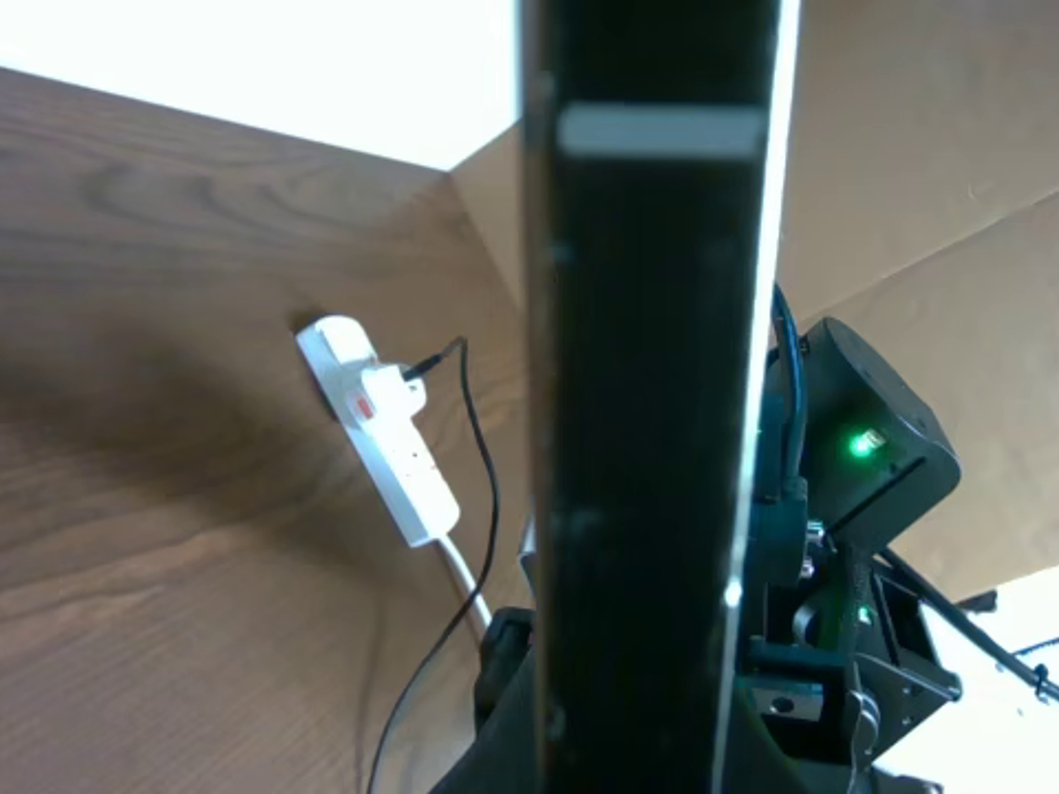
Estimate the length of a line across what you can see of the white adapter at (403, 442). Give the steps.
True size: about 20.4 cm
Opposite edges: (333, 317), (451, 526)
Apparent size = sqrt((451 - 333)^2 + (526 - 317)^2) = 240 px
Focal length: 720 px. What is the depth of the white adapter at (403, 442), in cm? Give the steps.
Depth = focal length * true size / apparent size = 720 * 20.4 / 240 = 61.2 cm
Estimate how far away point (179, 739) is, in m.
0.377
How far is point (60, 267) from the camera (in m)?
0.434
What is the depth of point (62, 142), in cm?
47.4
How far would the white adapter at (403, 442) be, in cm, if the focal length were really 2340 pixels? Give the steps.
Depth = focal length * true size / apparent size = 2340 * 20.4 / 240 = 198.9 cm
